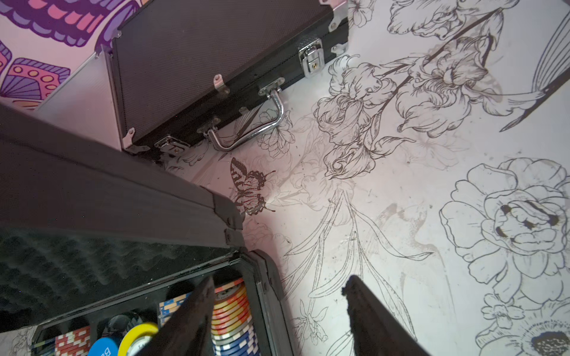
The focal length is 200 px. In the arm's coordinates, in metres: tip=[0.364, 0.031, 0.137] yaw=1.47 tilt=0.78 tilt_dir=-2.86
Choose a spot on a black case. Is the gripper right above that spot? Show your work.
Black case: pixel (183, 41)
Spot straight below the gripper: (322, 256)
Gap right in the picture ≈ -0.155 m
Gap up in the picture ≈ 0.242 m
Picture right, in the arm's axes = (cos(yaw), sin(yaw)) = (cos(1.47), sin(1.47)) = (0.101, 0.995)
Picture up, in the arm's axes = (-sin(yaw), cos(yaw)) = (-0.995, 0.101)
Move = gap right × picture right + gap up × picture up = -0.155 × (0.101, 0.995) + 0.242 × (-0.995, 0.101) = (-0.256, -0.130) m
Goal = tip + move = (0.364, 0.031) + (-0.256, -0.130) = (0.108, -0.099) m
Length of the move = √((-0.256)² + (-0.130)²) = 0.287 m
Lined up (within 0.02 m)? 0.287 ≥ 0.02, so no
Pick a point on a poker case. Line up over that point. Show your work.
Poker case: pixel (70, 205)
Spot straight below the gripper: (322, 256)
Gap right in the picture ≈ -0.063 m
Gap up in the picture ≈ 0.033 m
Picture right, in the arm's axes = (cos(yaw), sin(yaw)) = (cos(1.47), sin(1.47)) = (0.101, 0.995)
Picture up, in the arm's axes = (-sin(yaw), cos(yaw)) = (-0.995, 0.101)
Move = gap right × picture right + gap up × picture up = -0.063 × (0.101, 0.995) + 0.033 × (-0.995, 0.101) = (-0.039, -0.059) m
Goal = tip + move = (0.364, 0.031) + (-0.039, -0.059) = (0.325, -0.028) m
Length of the move = √((-0.039)² + (-0.059)²) = 0.071 m
Lined up before moving (within 0.02 m)? 0.071 ≥ 0.02, so no
